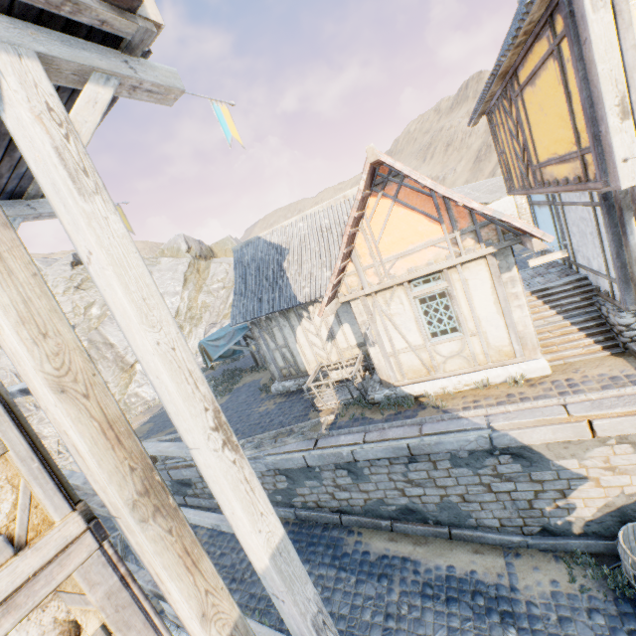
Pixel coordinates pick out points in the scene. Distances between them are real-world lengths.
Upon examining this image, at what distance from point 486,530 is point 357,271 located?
23.1 feet

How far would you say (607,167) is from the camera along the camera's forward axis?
16.5 ft

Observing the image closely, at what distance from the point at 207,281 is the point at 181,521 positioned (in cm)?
3434

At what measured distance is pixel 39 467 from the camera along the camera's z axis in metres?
1.71

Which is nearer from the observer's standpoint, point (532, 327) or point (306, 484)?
point (532, 327)

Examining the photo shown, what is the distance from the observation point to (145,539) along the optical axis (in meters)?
1.90

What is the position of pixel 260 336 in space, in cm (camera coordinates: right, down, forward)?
(-237, 76, 1317)

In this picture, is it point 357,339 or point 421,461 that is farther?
point 357,339

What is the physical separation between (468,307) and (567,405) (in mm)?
2858

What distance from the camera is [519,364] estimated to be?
26.1 feet

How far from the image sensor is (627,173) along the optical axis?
15.7 ft

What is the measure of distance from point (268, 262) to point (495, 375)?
9.11 m

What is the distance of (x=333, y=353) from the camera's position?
487 inches

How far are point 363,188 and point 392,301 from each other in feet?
10.2

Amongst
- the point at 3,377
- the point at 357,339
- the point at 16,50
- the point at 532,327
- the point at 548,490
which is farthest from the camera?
the point at 3,377

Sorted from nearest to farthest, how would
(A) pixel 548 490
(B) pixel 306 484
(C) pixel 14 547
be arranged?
(C) pixel 14 547
(A) pixel 548 490
(B) pixel 306 484

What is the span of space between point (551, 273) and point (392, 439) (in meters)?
7.41

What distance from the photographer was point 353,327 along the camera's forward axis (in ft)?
38.5

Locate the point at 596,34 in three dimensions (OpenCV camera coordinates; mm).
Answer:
(3869, -3938, 4414)

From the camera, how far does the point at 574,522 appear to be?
6.85 meters

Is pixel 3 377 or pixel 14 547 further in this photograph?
pixel 3 377

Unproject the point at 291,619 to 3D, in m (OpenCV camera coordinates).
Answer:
(-0.23, 2.62, 2.76)

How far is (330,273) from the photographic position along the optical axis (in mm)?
11461
